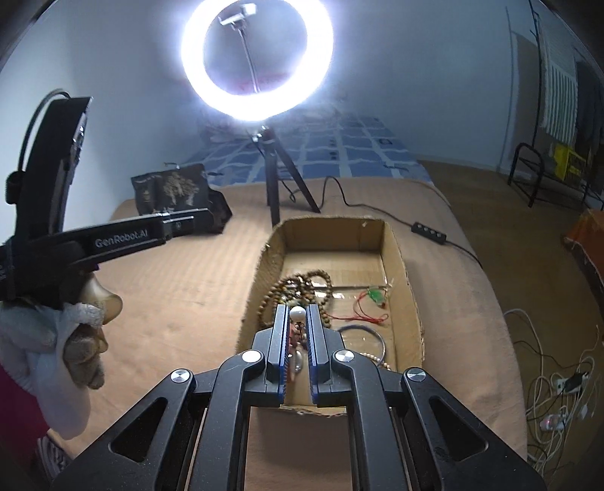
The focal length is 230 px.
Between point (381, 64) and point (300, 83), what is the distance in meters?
1.36

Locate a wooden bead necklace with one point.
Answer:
[302,285]

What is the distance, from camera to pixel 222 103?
0.32 m

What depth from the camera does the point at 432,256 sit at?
0.34m

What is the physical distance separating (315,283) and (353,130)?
0.99 meters

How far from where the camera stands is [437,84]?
3.475ft

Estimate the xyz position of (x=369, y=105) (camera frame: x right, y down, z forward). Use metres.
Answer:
(0.484, -0.981, 1.287)

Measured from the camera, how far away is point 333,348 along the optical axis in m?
0.09

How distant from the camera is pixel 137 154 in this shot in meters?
0.67

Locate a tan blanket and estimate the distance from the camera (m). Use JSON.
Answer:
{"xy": [181, 287], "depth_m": 0.354}

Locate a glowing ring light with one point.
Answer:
[257,60]

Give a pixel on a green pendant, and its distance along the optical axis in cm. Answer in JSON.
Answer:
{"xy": [371, 298], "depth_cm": 29.5}

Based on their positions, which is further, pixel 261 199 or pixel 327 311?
pixel 261 199

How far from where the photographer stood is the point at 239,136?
106.6 centimetres

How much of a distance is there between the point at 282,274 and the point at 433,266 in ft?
0.79

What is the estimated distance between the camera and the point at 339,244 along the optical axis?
1.196ft

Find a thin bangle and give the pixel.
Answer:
(371, 334)

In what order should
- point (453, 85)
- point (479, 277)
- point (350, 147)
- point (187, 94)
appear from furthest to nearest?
point (453, 85) → point (187, 94) → point (350, 147) → point (479, 277)

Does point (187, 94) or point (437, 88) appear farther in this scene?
point (437, 88)

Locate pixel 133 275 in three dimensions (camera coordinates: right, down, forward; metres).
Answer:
(-0.337, 0.049, 0.389)

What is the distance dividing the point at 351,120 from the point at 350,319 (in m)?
1.32

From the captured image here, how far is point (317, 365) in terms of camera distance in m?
0.07
